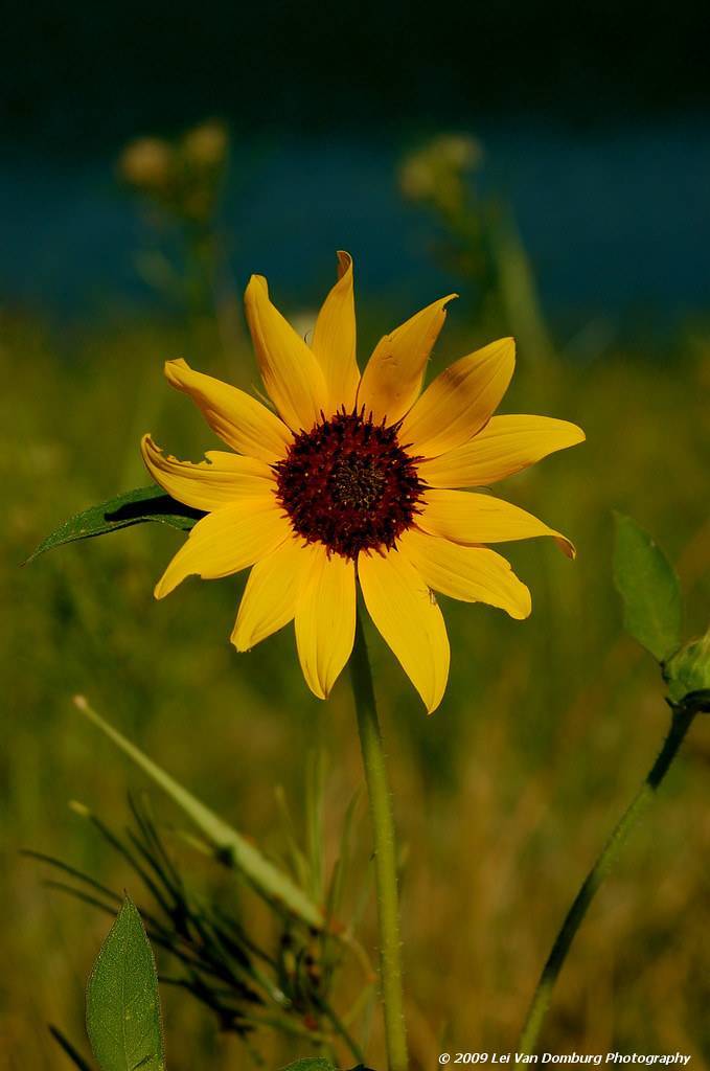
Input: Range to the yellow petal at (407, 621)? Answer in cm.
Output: about 26.4 cm
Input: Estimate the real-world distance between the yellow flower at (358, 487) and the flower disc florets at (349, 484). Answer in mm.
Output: about 2 mm
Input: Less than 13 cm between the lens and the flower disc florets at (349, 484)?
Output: no
